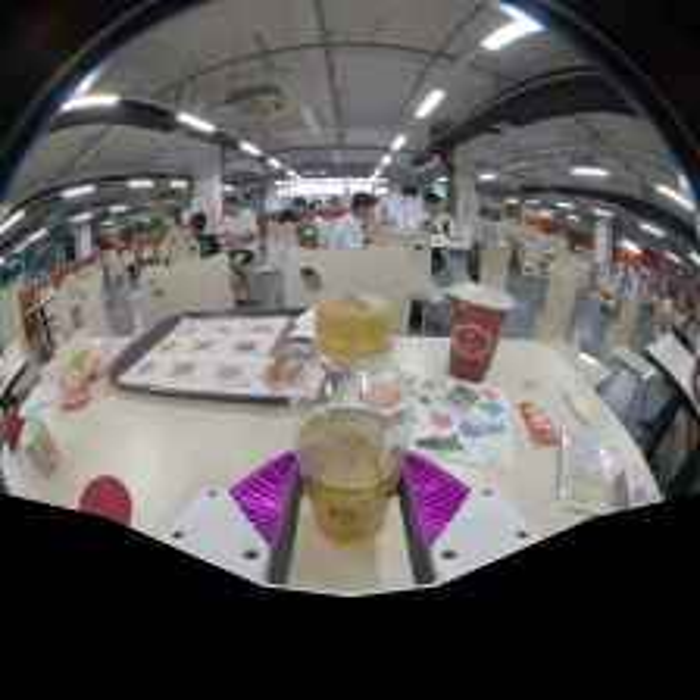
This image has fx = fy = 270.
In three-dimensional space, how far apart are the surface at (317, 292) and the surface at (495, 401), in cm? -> Around 52.6 centimeters
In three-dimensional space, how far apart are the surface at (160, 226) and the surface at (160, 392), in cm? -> Around 745.5 centimeters
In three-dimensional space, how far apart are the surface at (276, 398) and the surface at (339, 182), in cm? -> Around 778.7 centimeters
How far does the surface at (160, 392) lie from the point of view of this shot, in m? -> Around 0.315 meters
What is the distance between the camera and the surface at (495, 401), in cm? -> Around 32.4 centimeters
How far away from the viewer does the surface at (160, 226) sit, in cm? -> Around 518.2 centimeters
